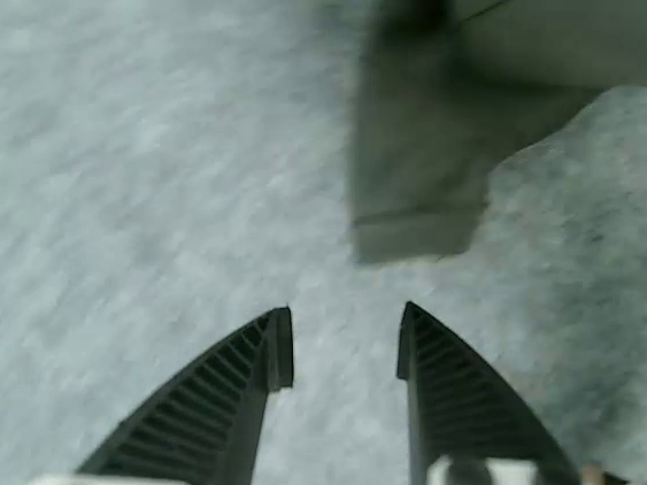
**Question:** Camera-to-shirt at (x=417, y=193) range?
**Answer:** around 7.9 in

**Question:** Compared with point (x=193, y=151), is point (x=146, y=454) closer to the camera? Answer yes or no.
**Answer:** yes

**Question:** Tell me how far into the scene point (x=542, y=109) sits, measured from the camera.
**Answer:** around 7.5 in

